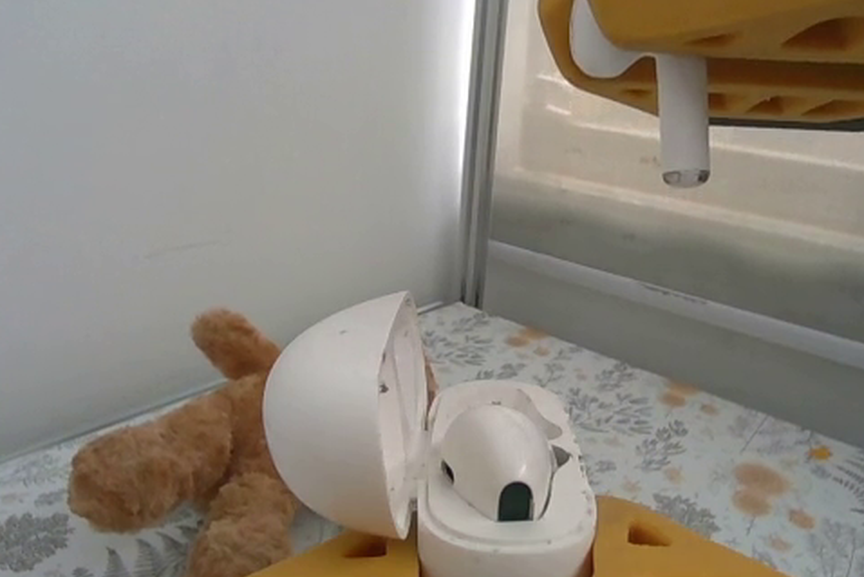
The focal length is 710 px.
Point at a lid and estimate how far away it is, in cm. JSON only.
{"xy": [346, 395], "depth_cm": 7.7}
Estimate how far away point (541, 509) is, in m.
0.077
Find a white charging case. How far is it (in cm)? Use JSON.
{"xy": [355, 431], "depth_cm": 7.5}
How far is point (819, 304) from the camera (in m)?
0.782
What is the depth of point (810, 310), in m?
0.789
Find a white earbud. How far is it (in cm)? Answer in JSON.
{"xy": [494, 453], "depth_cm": 7.9}
